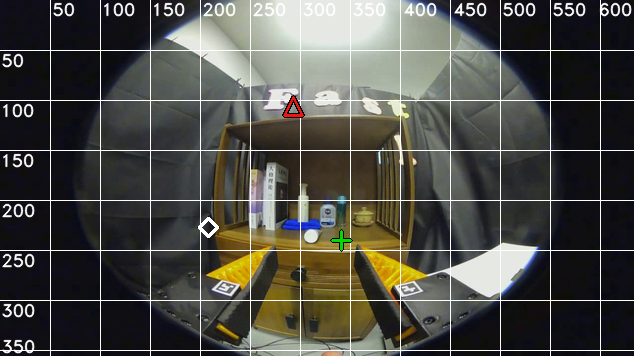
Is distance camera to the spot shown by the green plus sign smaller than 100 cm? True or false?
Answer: true
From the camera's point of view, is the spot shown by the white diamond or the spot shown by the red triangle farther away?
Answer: the spot shown by the red triangle
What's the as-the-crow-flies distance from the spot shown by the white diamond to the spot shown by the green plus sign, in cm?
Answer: approximately 83.8 cm
